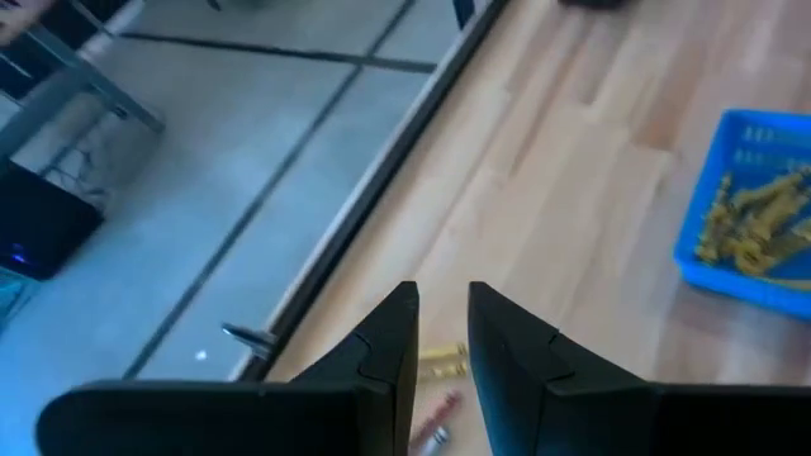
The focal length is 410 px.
fingers -> the blue basket at (762, 143): lateral, vertical, depth? Report lengths in centimetres.
right 28.7 cm, up 0.8 cm, forward 25.0 cm
